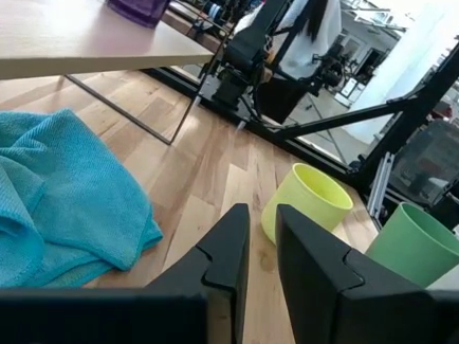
To put the green cup near (x=416, y=248) on the opposite side of the yellow mug near (x=300, y=184) in the camera's view, should it be moved right or left?
Options: left | right
Answer:
left
Taking horizontal pixel position as a number rising toward the right, does the green cup near (x=416, y=248) score lower than the yellow mug near (x=300, y=184)?
Options: no | yes
Answer:
no
